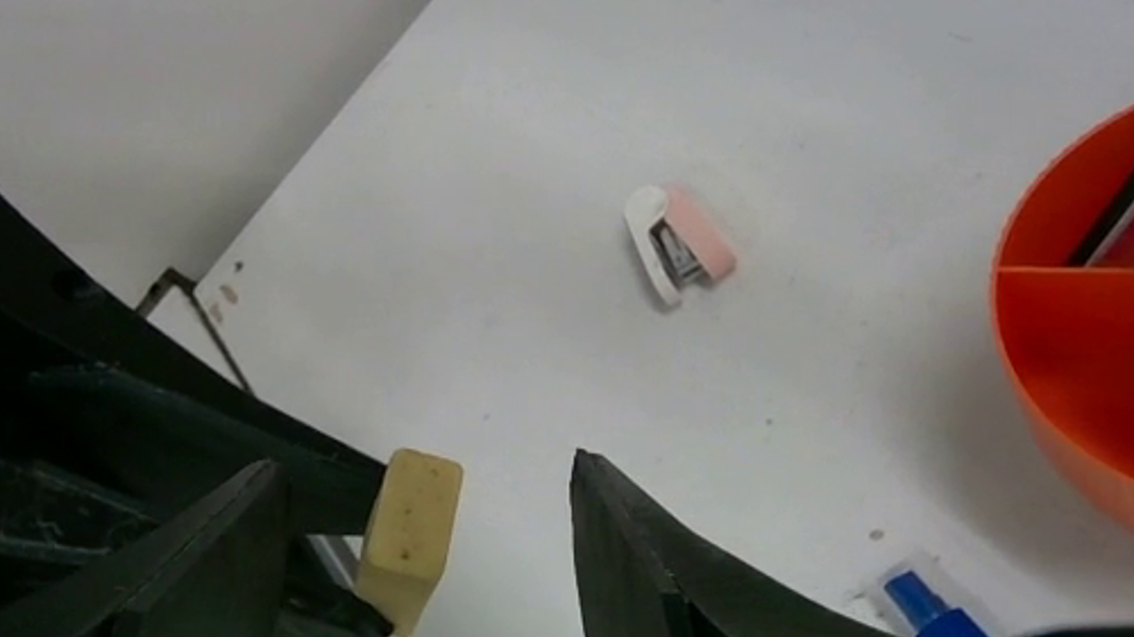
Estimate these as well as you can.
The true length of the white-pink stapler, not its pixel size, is 0.059 meters.
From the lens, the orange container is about 0.303 meters away.
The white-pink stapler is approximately 0.040 meters in width.
